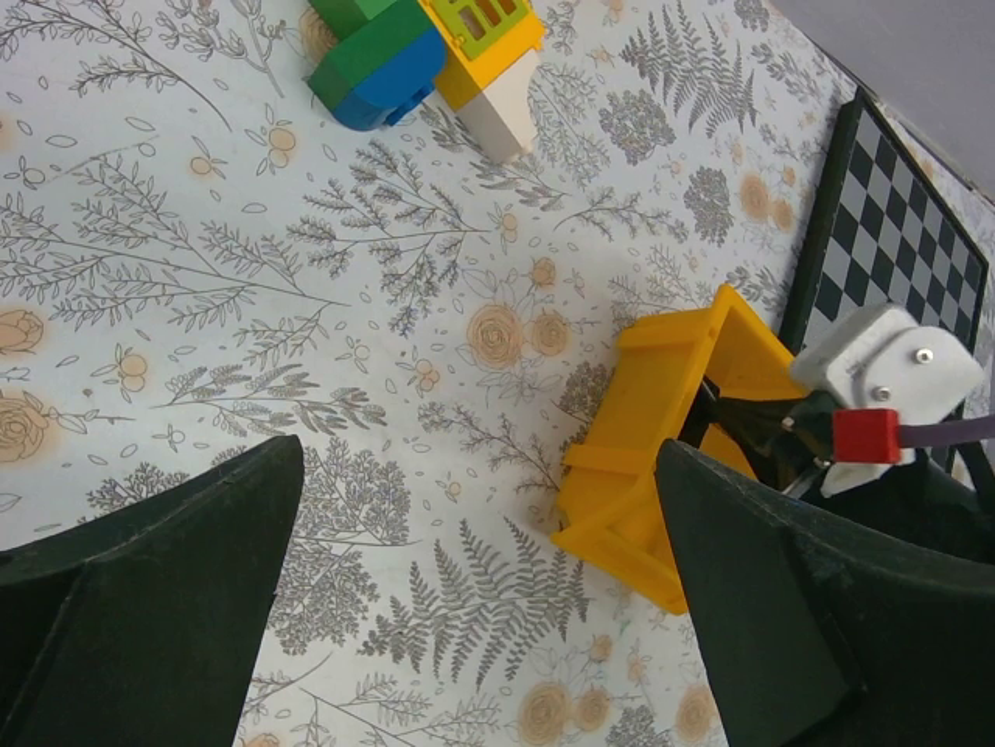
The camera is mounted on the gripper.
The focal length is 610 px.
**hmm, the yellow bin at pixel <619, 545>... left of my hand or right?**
right

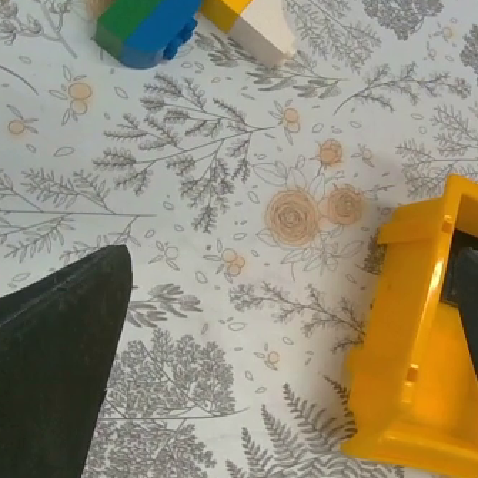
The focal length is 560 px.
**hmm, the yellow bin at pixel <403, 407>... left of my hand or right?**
right

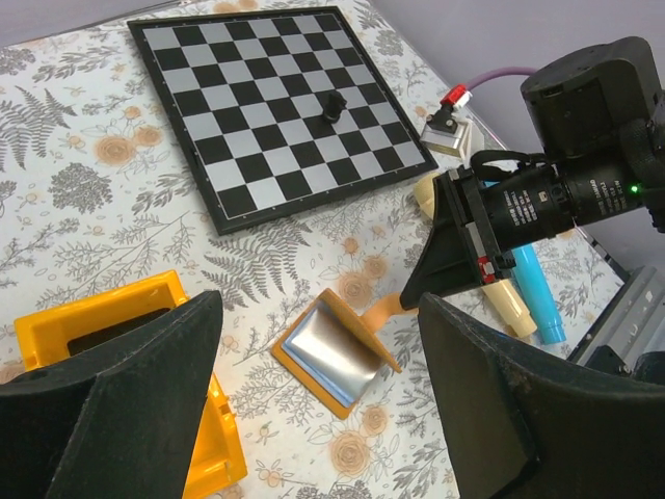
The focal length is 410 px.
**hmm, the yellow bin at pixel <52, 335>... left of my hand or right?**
left

